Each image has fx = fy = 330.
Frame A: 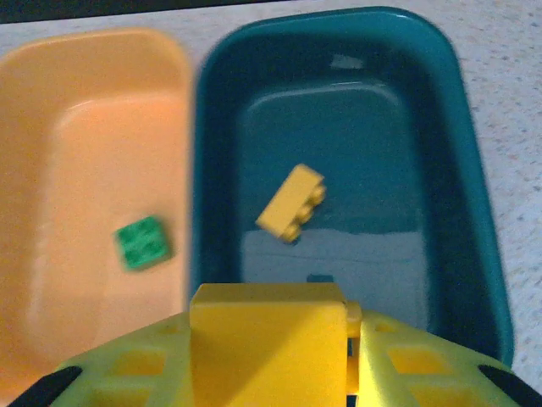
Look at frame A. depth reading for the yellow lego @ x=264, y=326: 7.4 centimeters.
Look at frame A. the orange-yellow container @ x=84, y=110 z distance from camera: 29.5 centimeters.
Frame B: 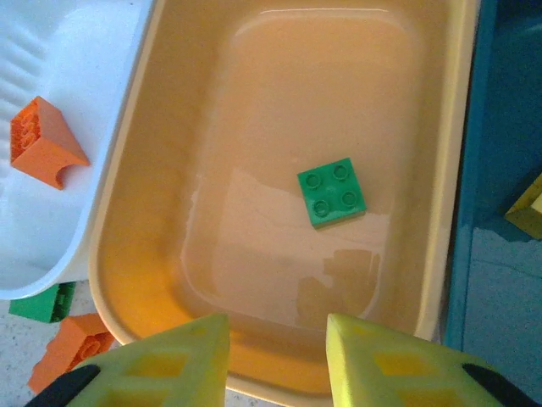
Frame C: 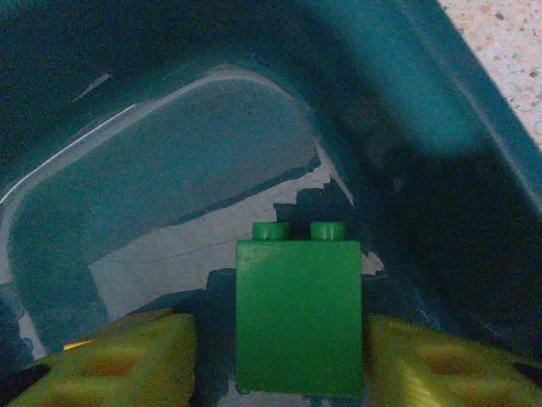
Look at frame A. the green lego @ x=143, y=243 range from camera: 24.2 centimeters.
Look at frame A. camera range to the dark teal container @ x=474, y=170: 18.2 centimeters.
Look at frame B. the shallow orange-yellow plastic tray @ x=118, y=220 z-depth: 17.9 centimeters.
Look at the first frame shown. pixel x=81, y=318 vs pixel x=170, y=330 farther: Pixel x=81, y=318.
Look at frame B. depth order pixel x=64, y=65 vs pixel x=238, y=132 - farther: Pixel x=64, y=65.
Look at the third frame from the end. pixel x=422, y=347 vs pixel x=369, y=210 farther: Pixel x=369, y=210.
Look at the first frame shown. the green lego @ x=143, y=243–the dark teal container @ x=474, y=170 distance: 22.1 centimeters.
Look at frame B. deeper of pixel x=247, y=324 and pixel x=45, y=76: Pixel x=45, y=76.
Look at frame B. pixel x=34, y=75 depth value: 28.9 centimeters.
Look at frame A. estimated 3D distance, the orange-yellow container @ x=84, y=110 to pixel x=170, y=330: 28.5 centimeters.
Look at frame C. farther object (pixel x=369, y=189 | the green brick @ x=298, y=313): Pixel x=369, y=189.
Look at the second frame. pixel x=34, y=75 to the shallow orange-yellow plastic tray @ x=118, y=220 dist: 20.8 centimeters.
